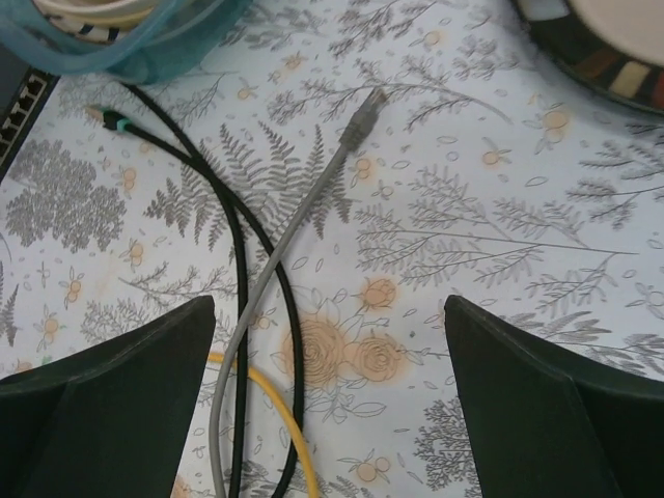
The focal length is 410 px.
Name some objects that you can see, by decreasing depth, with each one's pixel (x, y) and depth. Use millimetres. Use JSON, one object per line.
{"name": "blue plastic bowl", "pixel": [175, 36], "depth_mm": 264}
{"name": "black cable", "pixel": [243, 352], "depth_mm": 263}
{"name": "yellow cable", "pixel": [299, 441], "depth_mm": 240}
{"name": "black round plate", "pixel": [554, 26], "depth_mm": 222}

